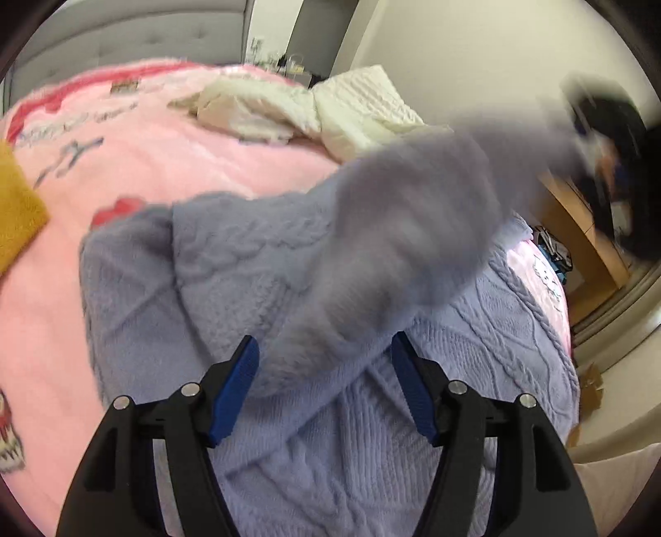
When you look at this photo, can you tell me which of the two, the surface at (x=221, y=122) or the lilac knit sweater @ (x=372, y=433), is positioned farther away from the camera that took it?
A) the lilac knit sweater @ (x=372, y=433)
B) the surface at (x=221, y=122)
B
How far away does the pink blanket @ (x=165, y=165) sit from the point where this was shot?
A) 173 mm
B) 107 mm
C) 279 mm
C
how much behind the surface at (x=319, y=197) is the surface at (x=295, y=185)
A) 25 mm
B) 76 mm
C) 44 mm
B
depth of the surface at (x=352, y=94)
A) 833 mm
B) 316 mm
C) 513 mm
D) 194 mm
C
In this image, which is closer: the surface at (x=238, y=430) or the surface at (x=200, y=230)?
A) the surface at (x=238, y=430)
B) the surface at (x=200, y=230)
A
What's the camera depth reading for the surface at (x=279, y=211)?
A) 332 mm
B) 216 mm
B
